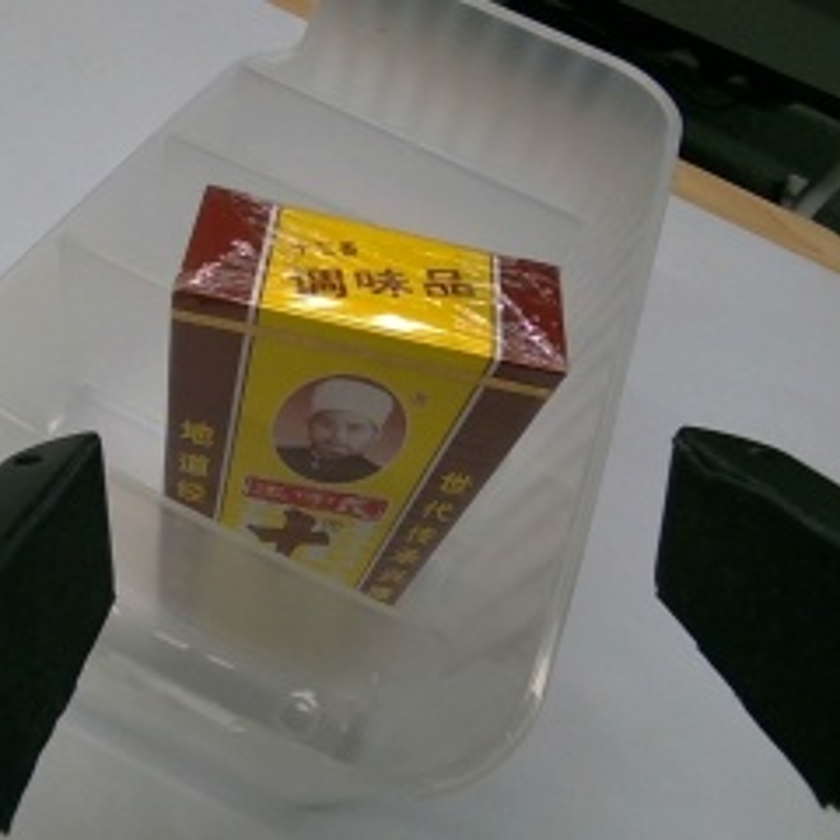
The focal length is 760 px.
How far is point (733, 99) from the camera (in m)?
1.811
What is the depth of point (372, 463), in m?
0.136
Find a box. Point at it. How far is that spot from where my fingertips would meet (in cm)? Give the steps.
Where the fingertips would meet: at (380, 463), depth ~ 11.2 cm
Box: at (365, 372), depth ~ 11.5 cm
Ahead = object depth - fingertip depth = 11.5 - 11.2 = 0.3 cm
Right of the fingertips ~ -0.2 cm
Down from the fingertips ~ -1.4 cm
Total distance = sqrt(ahead**2 + right**2 + down**2) = sqrt(0.3**2 + (-0.2)**2 + (-1.4)**2) = 1.4 cm
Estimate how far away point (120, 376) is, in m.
0.229
